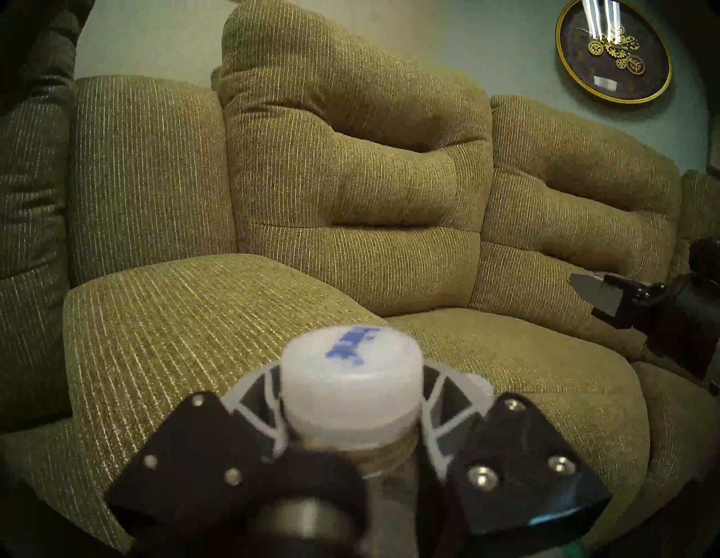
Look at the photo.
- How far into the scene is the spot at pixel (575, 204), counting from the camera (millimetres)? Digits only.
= 707
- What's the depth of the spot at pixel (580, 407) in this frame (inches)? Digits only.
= 16
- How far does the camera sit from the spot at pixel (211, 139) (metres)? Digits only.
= 0.49
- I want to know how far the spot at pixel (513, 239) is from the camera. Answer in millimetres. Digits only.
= 744
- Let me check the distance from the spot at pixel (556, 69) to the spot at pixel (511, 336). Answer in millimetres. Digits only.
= 1314
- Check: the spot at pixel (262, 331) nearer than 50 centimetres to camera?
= yes
